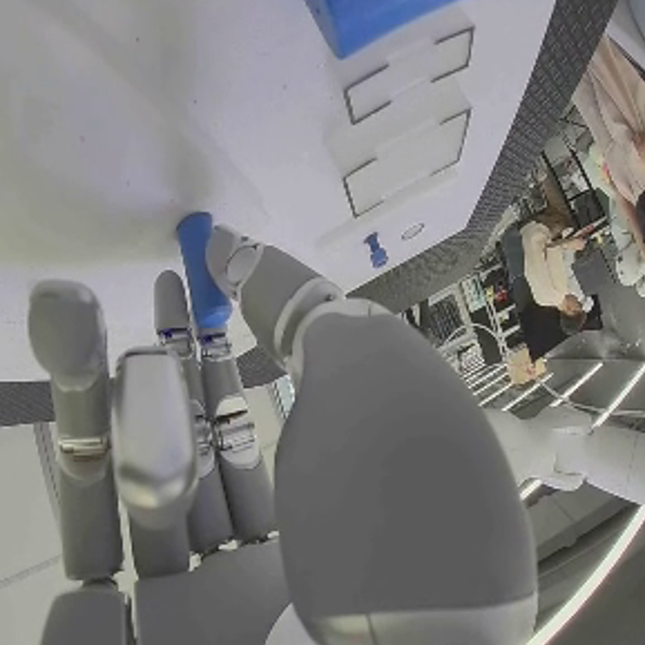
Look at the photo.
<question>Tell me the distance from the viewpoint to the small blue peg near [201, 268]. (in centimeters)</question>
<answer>The camera is 11.5 cm from the small blue peg near [201, 268].</answer>
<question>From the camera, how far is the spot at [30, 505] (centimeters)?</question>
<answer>I'd estimate 55.3 cm.</answer>
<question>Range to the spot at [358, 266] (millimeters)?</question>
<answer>Estimated at 292 mm.</answer>
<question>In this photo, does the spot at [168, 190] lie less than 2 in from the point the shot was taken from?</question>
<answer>No.</answer>
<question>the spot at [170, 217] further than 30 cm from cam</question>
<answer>No.</answer>
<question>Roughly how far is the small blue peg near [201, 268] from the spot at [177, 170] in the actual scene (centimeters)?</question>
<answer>I'd say 3.4 cm.</answer>
